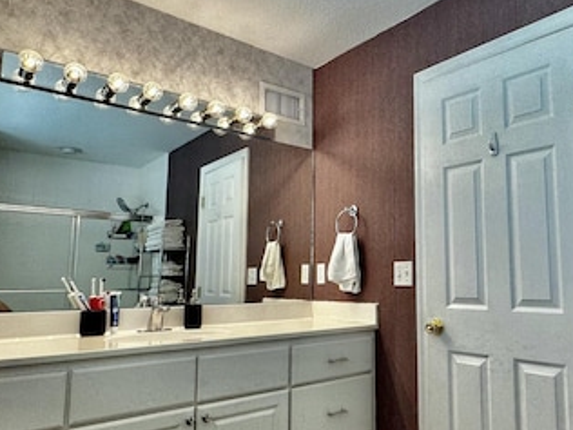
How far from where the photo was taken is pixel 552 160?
64.4 inches

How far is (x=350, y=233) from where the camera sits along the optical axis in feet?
8.17

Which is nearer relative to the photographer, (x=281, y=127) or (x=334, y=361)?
(x=334, y=361)

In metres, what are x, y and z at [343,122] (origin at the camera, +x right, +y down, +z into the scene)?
(0.33, -0.50, 2.67)

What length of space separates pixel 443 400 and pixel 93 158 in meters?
1.81

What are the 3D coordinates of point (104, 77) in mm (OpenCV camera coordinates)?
(-760, -593, 2288)

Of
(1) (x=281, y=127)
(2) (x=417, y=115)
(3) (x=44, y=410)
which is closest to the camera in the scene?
(3) (x=44, y=410)

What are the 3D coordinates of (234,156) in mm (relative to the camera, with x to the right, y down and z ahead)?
(-244, -300, 2639)

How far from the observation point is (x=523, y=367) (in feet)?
5.44

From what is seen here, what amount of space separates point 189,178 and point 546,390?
1821 millimetres

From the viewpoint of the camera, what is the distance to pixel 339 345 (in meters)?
2.19

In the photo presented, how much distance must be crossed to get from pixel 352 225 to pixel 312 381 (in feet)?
2.71

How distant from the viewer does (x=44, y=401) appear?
155 cm

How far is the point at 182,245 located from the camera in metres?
2.41

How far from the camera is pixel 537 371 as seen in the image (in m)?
1.61

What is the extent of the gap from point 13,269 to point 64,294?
0.65 feet

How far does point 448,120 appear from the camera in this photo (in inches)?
80.2

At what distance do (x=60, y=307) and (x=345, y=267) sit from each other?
123 centimetres

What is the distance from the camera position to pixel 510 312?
1718mm

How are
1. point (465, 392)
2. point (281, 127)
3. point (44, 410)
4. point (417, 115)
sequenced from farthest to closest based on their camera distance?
1. point (281, 127)
2. point (417, 115)
3. point (465, 392)
4. point (44, 410)

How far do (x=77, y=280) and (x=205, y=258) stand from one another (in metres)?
0.56

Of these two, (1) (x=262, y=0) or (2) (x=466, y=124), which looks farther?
(1) (x=262, y=0)

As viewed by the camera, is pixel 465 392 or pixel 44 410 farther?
pixel 465 392
